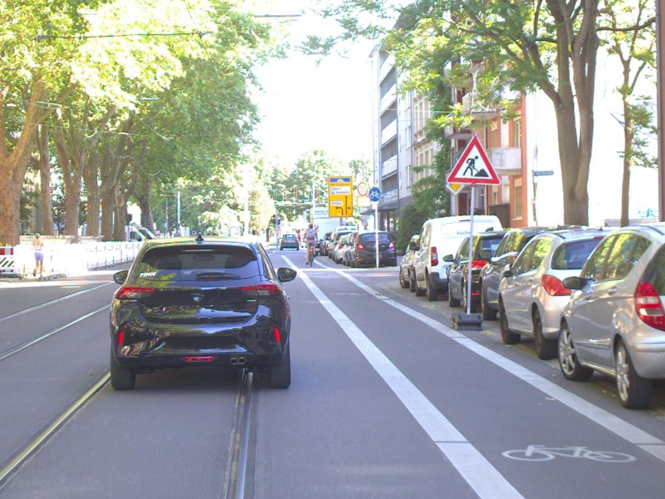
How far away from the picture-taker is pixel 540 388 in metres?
15.9

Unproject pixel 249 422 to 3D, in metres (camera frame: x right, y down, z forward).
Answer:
(-0.66, 1.36, 12.92)

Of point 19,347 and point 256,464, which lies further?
point 19,347

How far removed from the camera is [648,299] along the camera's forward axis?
14.0m

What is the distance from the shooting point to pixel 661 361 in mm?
13687

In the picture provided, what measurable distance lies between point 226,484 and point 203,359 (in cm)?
483

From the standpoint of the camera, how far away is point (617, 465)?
10.8 meters

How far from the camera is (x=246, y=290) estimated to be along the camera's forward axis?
1449cm

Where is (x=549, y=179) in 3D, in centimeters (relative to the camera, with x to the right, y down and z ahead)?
(848, -273, 6393)

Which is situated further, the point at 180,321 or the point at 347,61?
the point at 347,61

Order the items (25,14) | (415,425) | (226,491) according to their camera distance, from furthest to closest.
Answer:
(25,14) > (415,425) > (226,491)

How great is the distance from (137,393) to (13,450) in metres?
3.68

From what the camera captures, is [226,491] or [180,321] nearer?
[226,491]

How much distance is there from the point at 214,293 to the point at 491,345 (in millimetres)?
7808

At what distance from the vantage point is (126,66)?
64690mm

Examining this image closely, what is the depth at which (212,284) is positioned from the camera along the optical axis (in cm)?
1448

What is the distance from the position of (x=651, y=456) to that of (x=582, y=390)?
457 centimetres

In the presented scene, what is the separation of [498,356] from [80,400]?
6.67m

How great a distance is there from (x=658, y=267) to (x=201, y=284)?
13.1ft

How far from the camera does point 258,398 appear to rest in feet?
48.4

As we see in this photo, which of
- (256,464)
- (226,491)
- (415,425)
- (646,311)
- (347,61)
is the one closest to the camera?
(226,491)

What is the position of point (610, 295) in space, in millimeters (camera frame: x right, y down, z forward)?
(2579, 420, 15202)

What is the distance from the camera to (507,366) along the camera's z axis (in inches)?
717
